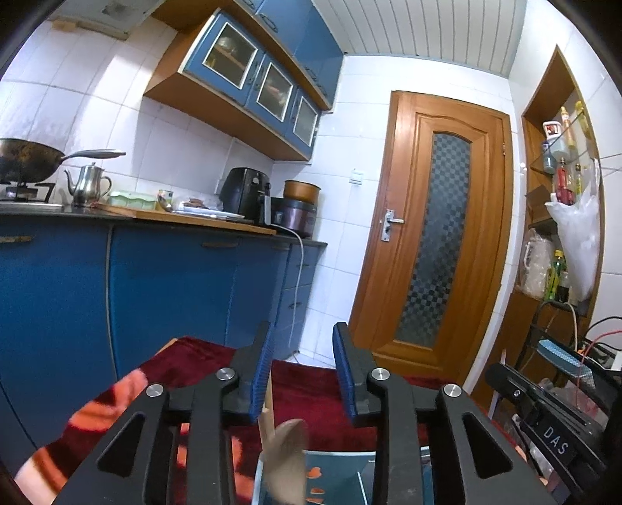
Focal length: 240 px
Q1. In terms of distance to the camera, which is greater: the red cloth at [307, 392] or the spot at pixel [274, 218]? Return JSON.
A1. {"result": "spot at pixel [274, 218]"}

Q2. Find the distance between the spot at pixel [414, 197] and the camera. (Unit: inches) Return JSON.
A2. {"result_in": 47.5}

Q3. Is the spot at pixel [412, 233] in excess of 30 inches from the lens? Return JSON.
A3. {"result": true}

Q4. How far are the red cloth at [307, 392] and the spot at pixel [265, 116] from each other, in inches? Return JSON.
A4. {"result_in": 46.1}

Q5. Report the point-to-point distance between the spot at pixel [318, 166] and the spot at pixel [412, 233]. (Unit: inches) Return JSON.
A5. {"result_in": 29.8}

